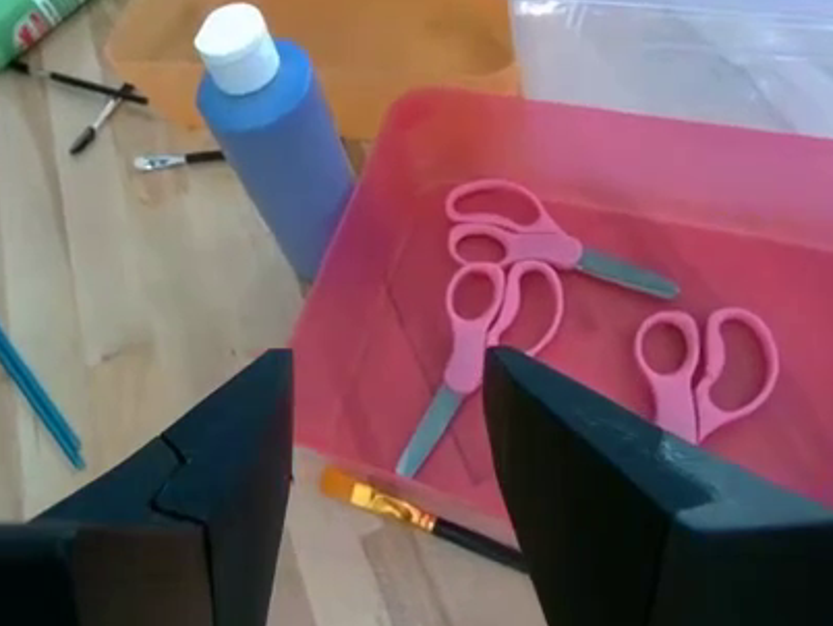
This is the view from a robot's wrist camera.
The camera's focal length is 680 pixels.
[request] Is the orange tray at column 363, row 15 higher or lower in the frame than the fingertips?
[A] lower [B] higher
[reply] B
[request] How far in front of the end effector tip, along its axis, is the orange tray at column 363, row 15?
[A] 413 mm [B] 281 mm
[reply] A
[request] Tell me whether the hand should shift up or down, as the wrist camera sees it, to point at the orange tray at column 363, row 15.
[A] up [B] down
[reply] A
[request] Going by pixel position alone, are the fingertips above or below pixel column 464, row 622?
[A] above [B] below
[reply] A
